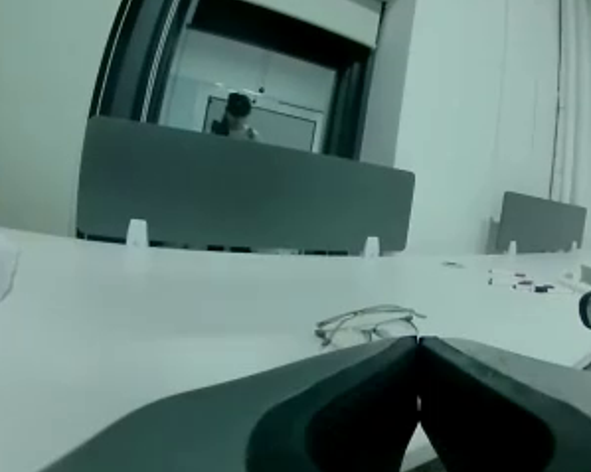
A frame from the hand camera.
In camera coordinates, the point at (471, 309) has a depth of 463 mm.
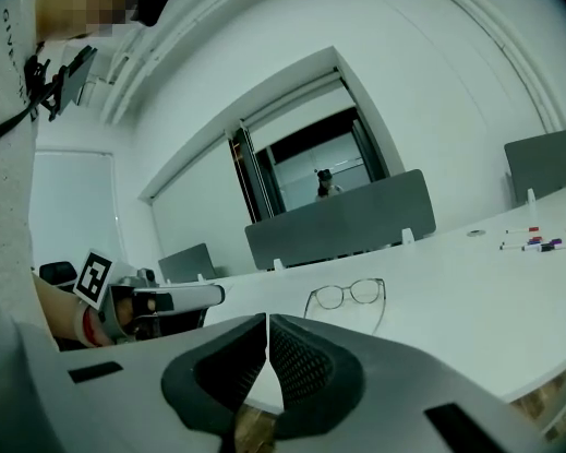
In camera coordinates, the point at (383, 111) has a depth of 598 mm.
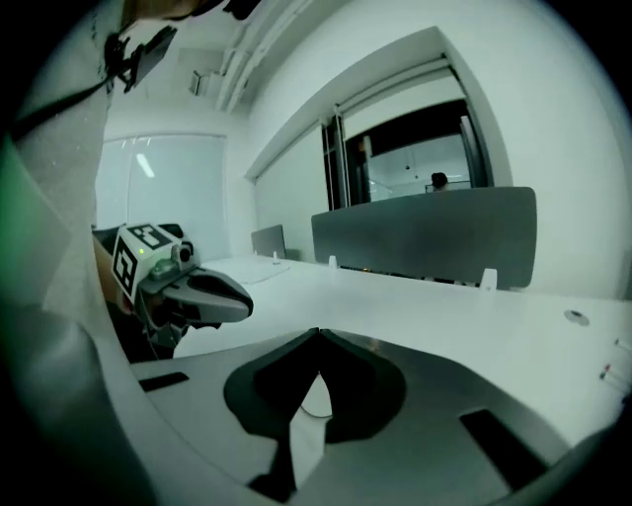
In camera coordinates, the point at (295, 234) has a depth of 1302 mm.
